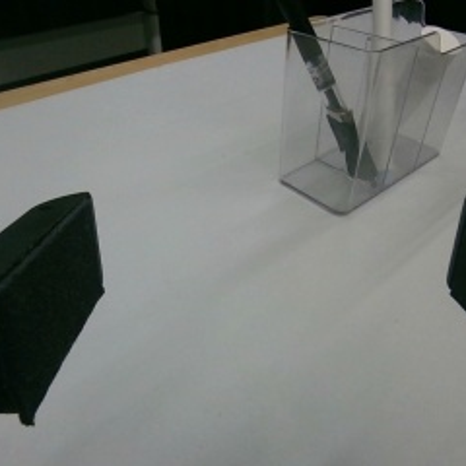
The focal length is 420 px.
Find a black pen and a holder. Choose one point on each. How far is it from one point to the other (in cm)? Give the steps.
Black pen: pixel (340, 115), depth ≈ 23.2 cm
Holder: pixel (400, 78), depth ≈ 22.8 cm
Offset across the image ≈ 3.8 cm
Depth offset = 23.2 - 22.8 = 0.4 cm
Straight-line distance = √(offset across the image² + depth offset²) = √(3.8² + 0.4²) = 3.8 cm
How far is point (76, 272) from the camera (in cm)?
8.6
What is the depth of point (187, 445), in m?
0.159
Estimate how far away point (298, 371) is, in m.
0.183
